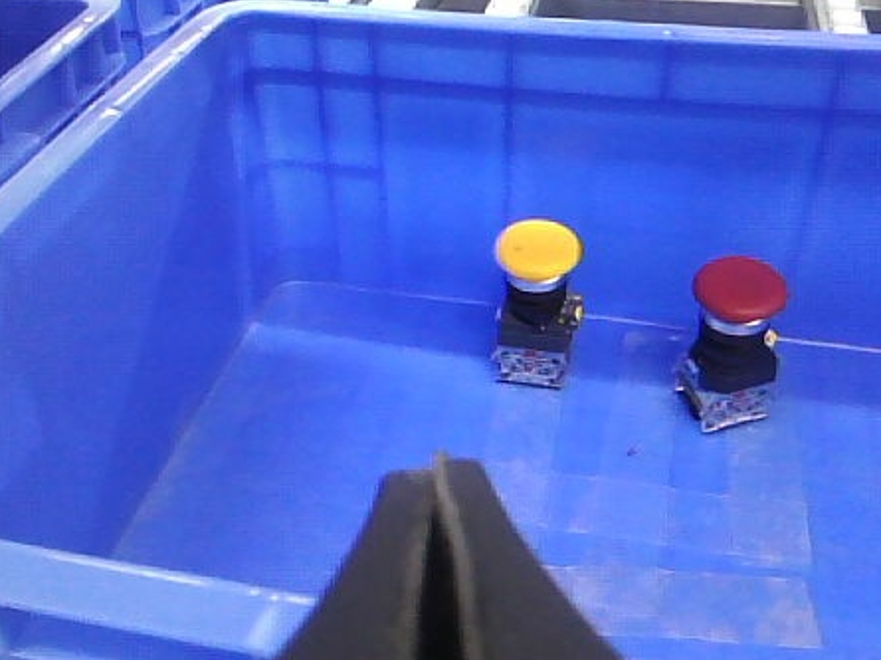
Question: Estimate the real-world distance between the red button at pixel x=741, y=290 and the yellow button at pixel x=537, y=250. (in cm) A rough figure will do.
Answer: approx. 9 centimeters

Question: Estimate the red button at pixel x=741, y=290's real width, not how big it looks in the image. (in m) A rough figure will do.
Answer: approx. 0.04 meters

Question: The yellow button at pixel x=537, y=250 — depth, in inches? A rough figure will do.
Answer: approx. 17 inches

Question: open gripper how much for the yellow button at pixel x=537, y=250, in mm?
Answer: approx. 37 millimeters

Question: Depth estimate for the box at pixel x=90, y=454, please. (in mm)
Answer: approx. 364 millimeters

